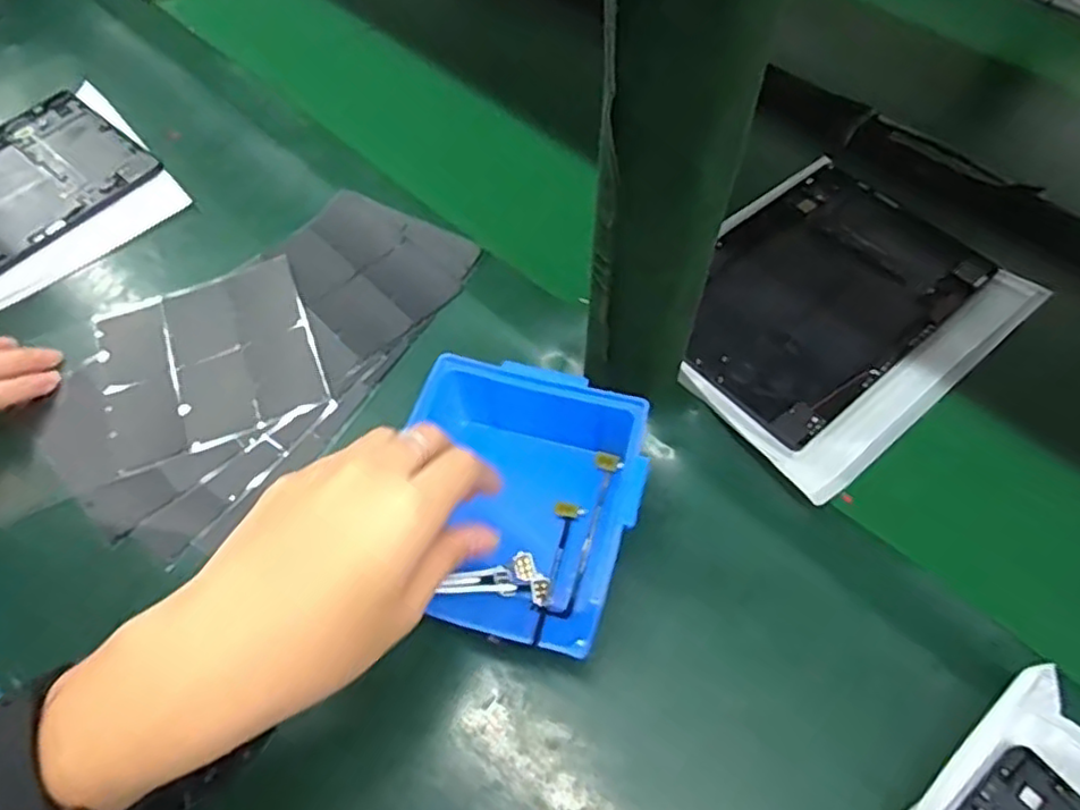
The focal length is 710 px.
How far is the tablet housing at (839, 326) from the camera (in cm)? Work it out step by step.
Opposite edges: (717, 390), (907, 212)
True span: about 18.9 cm
Span in the image = sqrt((907 - 717)^2 + (390 - 212)^2) = 260 px
Distance = focal length * true span / span in the image = 710 * 18.9 / 260 = 51.6 cm
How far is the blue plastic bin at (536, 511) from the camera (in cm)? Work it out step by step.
Opposite edges: (527, 364), (527, 645)
True span: about 14.9 cm
Span in the image = 645 - 364 = 281 px
Distance = focal length * true span / span in the image = 710 * 14.9 / 281 = 37.6 cm
